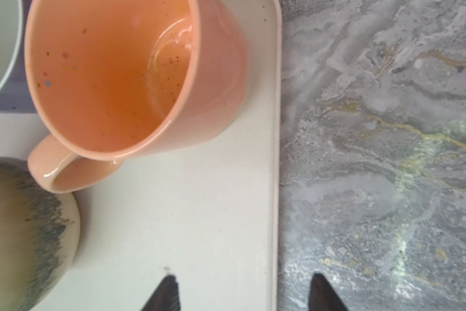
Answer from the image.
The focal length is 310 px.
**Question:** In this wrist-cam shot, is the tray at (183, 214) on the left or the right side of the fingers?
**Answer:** left

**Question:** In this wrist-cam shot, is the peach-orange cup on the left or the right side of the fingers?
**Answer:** left

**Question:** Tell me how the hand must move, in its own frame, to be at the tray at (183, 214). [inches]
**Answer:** 1.5 left, then 2.7 down, then 4.1 forward

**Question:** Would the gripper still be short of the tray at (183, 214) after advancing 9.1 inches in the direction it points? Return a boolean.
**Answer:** False

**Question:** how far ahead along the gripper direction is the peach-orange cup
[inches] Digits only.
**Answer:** 5.4

